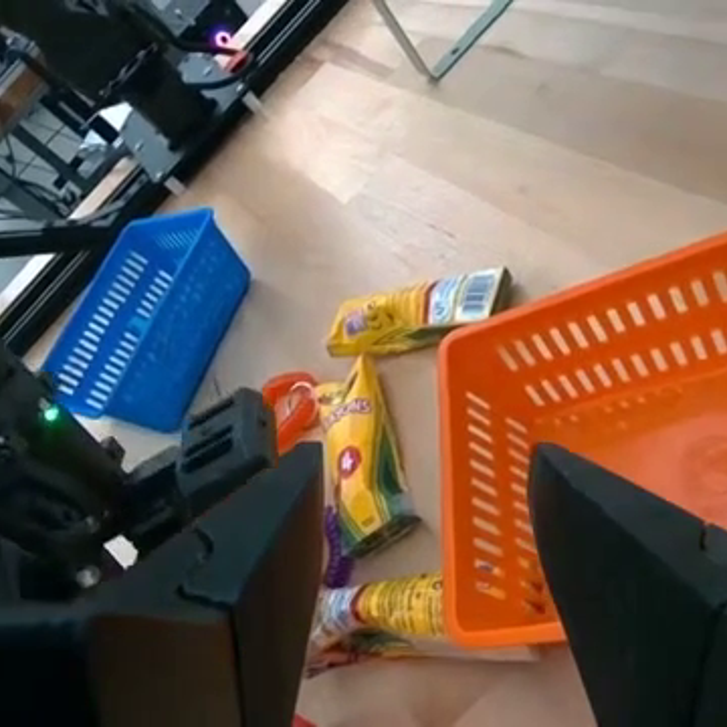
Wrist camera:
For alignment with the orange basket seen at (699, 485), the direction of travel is right.
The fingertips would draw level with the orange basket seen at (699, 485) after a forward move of 10 centimeters.
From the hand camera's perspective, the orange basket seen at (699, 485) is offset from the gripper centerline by 6 centimeters down.
